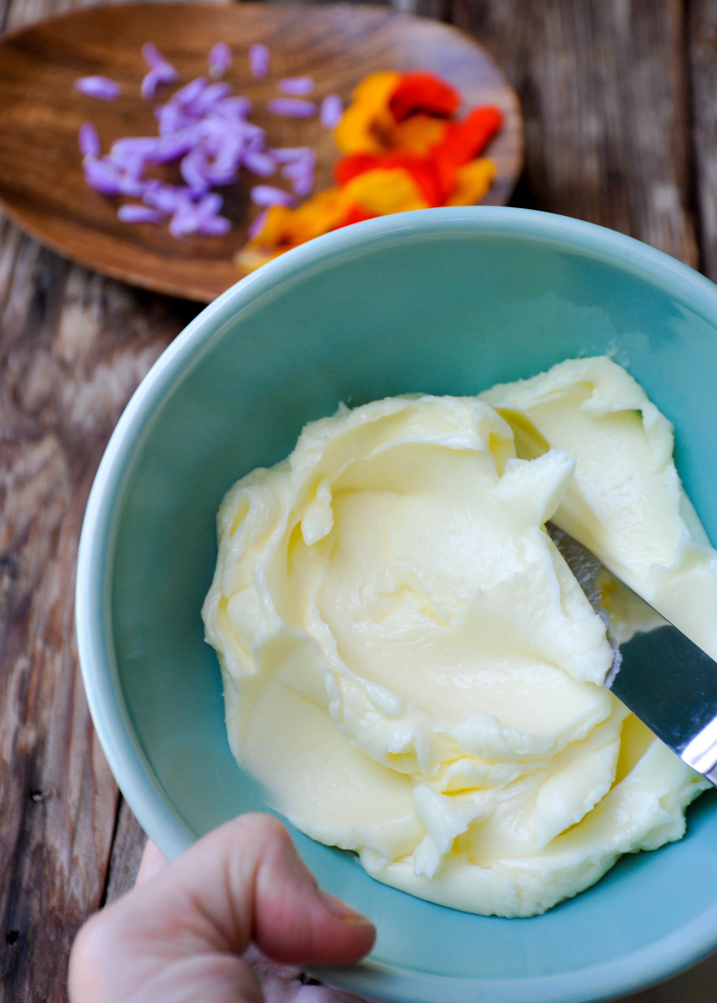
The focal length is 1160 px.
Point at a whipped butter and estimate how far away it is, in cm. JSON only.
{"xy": [460, 635], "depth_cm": 23.2}
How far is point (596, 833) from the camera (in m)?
0.216
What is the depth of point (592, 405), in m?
0.234
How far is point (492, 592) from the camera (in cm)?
22.8
